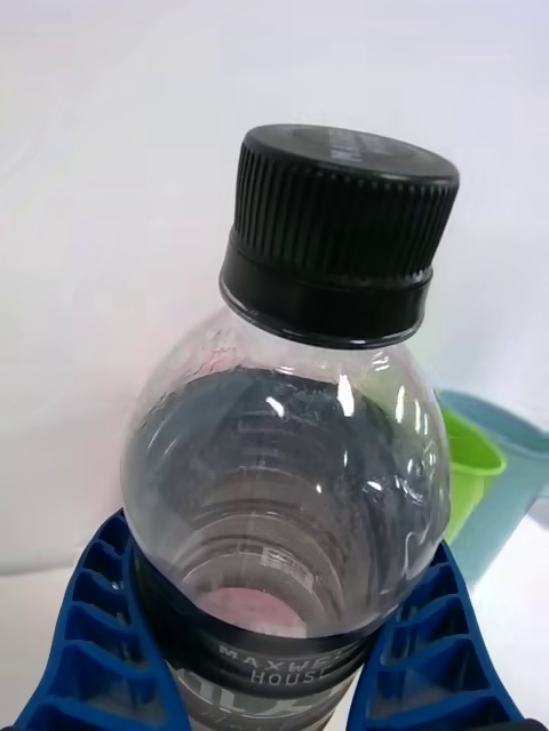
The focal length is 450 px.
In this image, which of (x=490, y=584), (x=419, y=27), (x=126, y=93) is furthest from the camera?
(x=490, y=584)

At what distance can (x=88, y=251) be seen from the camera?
30.9 cm

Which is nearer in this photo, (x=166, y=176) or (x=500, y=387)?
(x=166, y=176)

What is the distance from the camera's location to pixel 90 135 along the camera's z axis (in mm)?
280

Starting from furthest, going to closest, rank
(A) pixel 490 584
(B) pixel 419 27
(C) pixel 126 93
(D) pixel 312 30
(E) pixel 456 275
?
(A) pixel 490 584, (E) pixel 456 275, (B) pixel 419 27, (D) pixel 312 30, (C) pixel 126 93

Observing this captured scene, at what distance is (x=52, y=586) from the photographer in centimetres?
40.0

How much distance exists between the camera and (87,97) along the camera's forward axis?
0.889 ft

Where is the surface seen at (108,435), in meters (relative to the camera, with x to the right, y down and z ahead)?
(-0.139, 0.057, 0.377)

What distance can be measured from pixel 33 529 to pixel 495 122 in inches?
22.73

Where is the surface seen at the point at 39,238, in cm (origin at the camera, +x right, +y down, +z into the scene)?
(-15.2, -8.5, 29.1)

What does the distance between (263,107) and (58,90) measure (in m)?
0.138

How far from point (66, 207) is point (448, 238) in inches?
14.84

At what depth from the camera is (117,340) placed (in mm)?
346

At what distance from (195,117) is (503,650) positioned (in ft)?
2.083

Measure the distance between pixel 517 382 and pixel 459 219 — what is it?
13.01 inches

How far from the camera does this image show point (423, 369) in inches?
22.06

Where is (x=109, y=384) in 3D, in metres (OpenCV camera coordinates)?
(-0.131, 0.013, 0.358)

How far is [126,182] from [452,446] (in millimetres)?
417

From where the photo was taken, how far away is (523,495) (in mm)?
493

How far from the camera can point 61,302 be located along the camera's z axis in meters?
0.314

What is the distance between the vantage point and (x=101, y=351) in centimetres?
34.3

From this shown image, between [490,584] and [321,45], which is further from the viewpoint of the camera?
[490,584]
